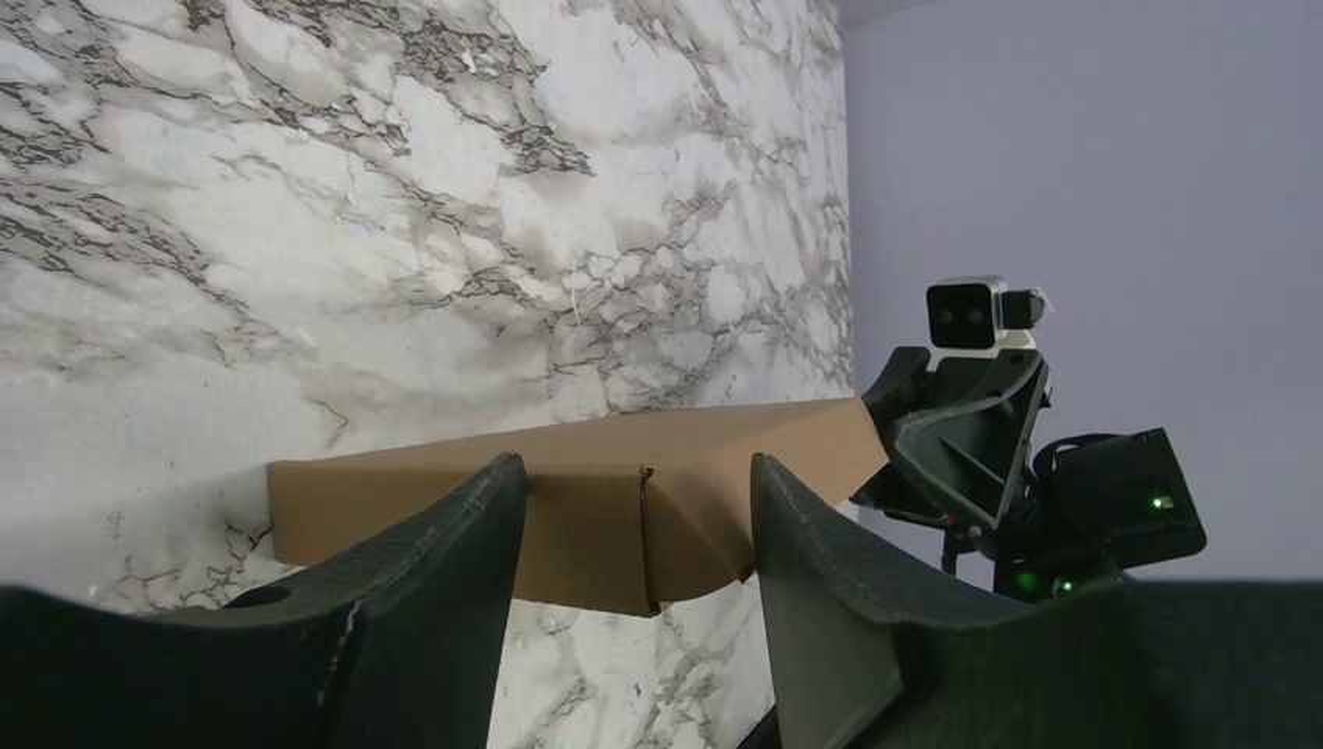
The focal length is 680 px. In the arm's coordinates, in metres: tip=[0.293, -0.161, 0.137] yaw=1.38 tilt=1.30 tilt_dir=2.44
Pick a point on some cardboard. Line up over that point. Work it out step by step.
Cardboard: at (635, 526)
Going straight down, the gripper lands at: (634, 467)
Error right in the picture ≈ -0.009 m
Error up in the picture ≈ -0.013 m
Picture right, in the arm's axes = (cos(yaw), sin(yaw)) = (cos(1.38), sin(1.38)) = (0.190, 0.982)
Picture up, in the arm's axes = (-sin(yaw), cos(yaw)) = (-0.982, 0.190)
Move = error right × picture right + error up × picture up = -0.009 × (0.190, 0.982) + (-0.013) × (-0.982, 0.190) = (0.011, -0.011) m
Goal = tip + move = (0.293, -0.161) + (0.011, -0.011) = (0.304, -0.172) m
Distance to move = √(0.011² + (-0.011)²) = 0.016 m
Already lined up (within 0.02 m)? 0.016 < 0.02, so yes
